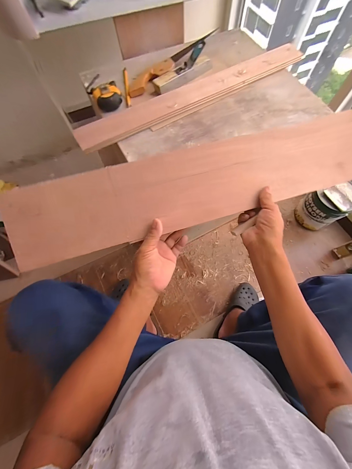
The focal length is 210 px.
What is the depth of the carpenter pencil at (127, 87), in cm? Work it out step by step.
Edge pixels: (124, 67), (128, 107)
Physical size across the view: about 11.9 cm
Apparent size = sqrt((128 - 124)^2 + (107 - 67)^2) = 40 px
Distance = focal length * physical size / apparent size = 210 * 11.9 / 40 = 62.5 cm
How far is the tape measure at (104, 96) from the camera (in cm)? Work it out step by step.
Edge pixels: (99, 84), (116, 110)
Physical size across the view: about 8.4 cm
Apparent size = sqrt((116 - 99)^2 + (110 - 84)^2) = 31 px
Distance = focal length * physical size / apparent size = 210 * 8.4 / 31 = 56.9 cm
